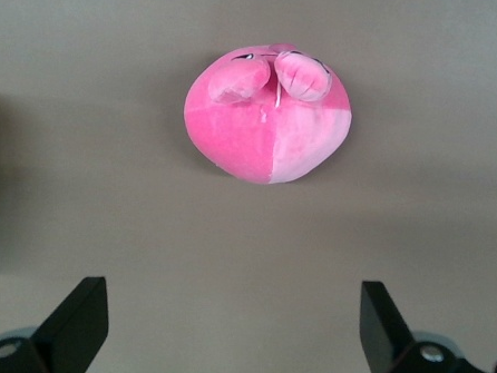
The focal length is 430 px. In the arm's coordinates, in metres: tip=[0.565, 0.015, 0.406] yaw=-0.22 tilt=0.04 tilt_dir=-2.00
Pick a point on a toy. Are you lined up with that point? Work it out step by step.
Toy: at (269, 114)
Spot straight below the gripper: (255, 150)
Offset right in the image ≈ 0.013 m
Offset up in the image ≈ 0.039 m
Image right, in the arm's axes = (cos(yaw), sin(yaw)) = (cos(-0.22), sin(-0.22)) = (0.976, -0.218)
Image up, in the arm's axes = (-sin(yaw), cos(yaw)) = (0.218, 0.976)
Move = offset right × image right + offset up × image up = 0.013 × (0.976, -0.218) + 0.039 × (0.218, 0.976) = (0.021, 0.035) m
New position = tip + move = (0.565, 0.015) + (0.021, 0.035) = (0.586, 0.050) m
Length of the move = √(0.021² + 0.035²) = 0.041 m
Lined up (within 0.02 m)? 0.041 ≥ 0.02, so no
